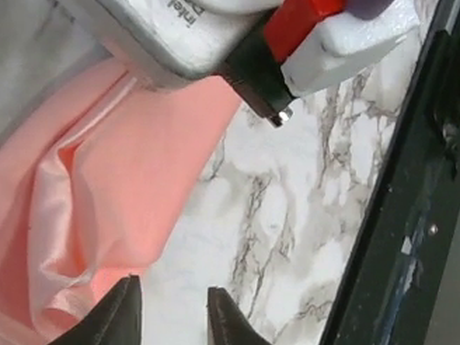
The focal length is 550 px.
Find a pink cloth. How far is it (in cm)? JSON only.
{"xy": [73, 209], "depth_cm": 22.1}
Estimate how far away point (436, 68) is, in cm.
51.2
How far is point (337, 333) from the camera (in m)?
0.397
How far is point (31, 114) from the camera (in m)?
0.231
